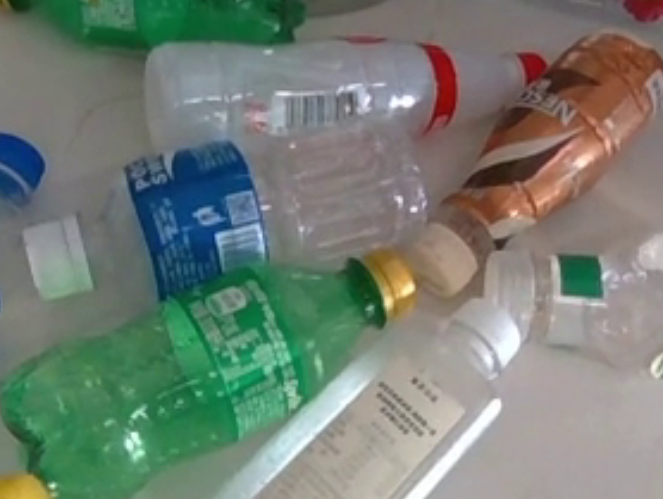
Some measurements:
Input: Would a left-to-right scan of this photo reach the green bottle at (208, 371) before the white label at (342, 483)?
A: yes B: no
Output: A
Input: Should I tell a person facing the camera to turn to their left from the yellow cap at (389, 268) to find the green bottle at (208, 371)?
A: no B: yes
Output: A
